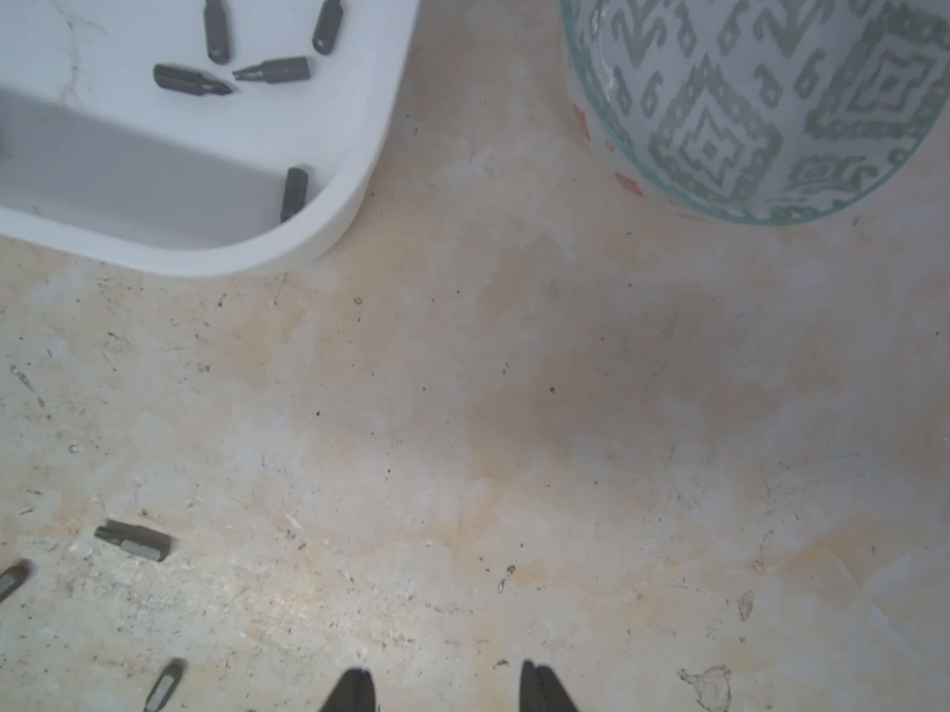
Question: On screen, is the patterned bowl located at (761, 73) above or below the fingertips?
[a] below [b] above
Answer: b

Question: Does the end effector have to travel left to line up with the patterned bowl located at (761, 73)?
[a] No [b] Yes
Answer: a

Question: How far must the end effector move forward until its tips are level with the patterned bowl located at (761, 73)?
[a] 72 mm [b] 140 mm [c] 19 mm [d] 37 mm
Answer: b

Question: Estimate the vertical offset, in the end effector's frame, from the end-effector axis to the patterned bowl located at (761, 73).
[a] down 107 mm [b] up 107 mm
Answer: b

